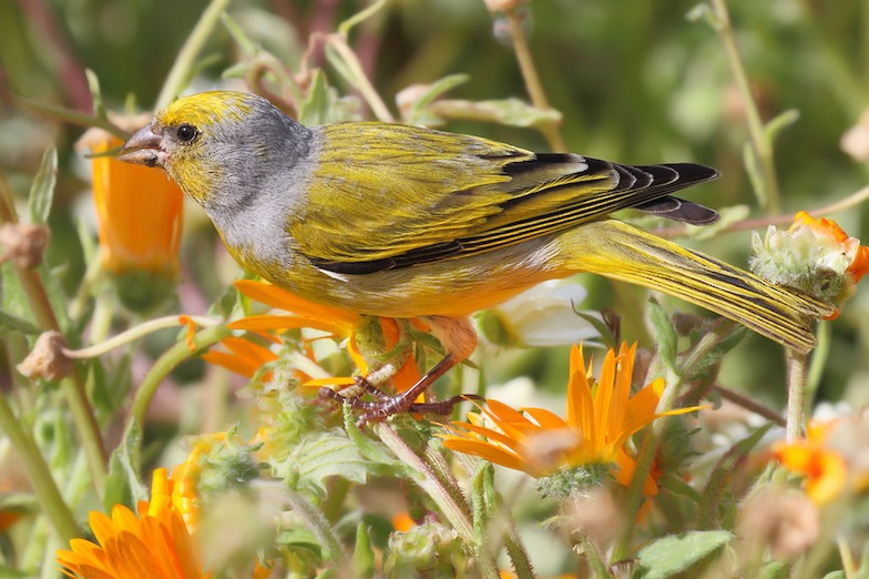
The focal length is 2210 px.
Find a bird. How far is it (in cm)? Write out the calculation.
Pixel: (439, 219)
Endpoints: (120, 154), (832, 308)
Size in the image = √((832 - 120)² + (308 - 154)²) = 728 px
Real size ≈ 12.5 cm
Depth = focal length · real size / size in the image = 2210 · 12.5 / 728 = 37.9 cm
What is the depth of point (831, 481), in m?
0.247
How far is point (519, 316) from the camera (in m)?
0.351
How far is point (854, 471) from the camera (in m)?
0.244
